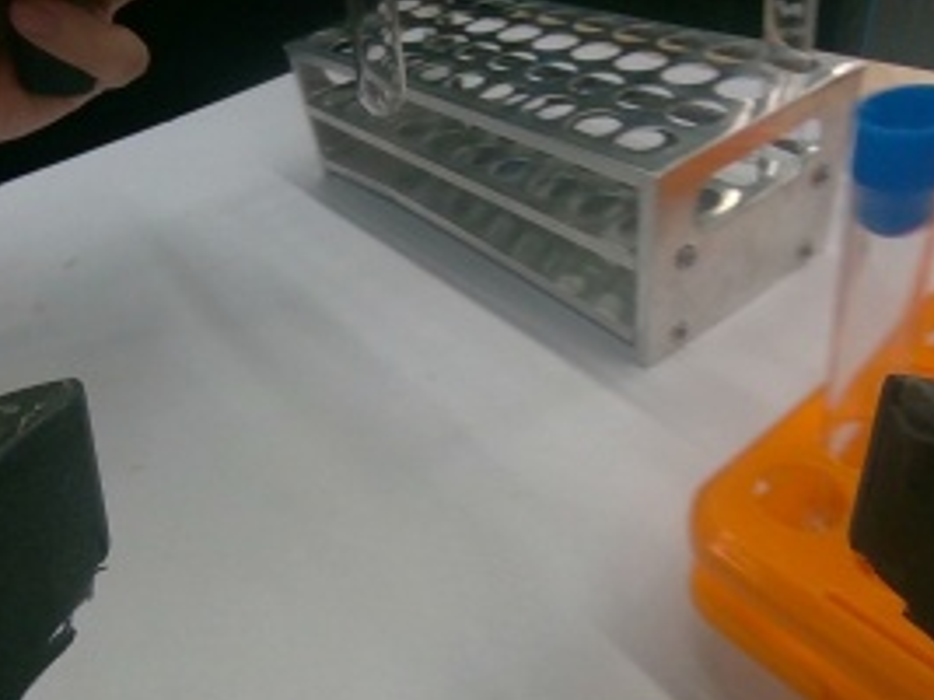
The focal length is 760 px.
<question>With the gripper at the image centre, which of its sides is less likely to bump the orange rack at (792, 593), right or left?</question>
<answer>left</answer>
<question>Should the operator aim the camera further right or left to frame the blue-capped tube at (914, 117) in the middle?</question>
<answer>right</answer>
